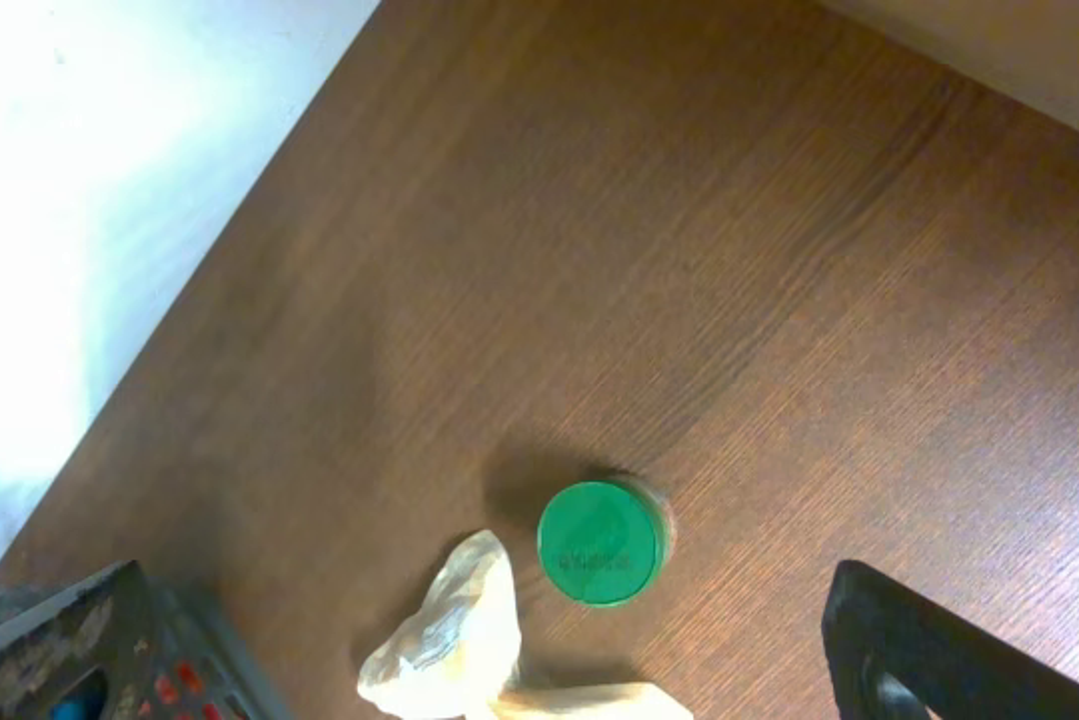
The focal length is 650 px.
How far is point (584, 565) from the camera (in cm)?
34.6
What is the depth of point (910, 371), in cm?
37.1
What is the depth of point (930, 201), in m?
0.378
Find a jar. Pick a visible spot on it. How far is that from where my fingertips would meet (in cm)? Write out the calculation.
Where the fingertips would meet: at (494, 595), depth ≈ 9.5 cm
Jar: at (602, 541), depth ≈ 34.4 cm
Forward = object depth - fingertip depth = 34.4 - 9.5 = 24.9 cm
Right of the fingertips ≈ 5.7 cm
Down from the fingertips ≈ 6.2 cm
Distance = √(forward² + right² + down²) = √(24.9² + 5.7² + 6.2²) = 26.3 cm
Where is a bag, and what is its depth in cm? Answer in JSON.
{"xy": [452, 641], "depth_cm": 39.0}
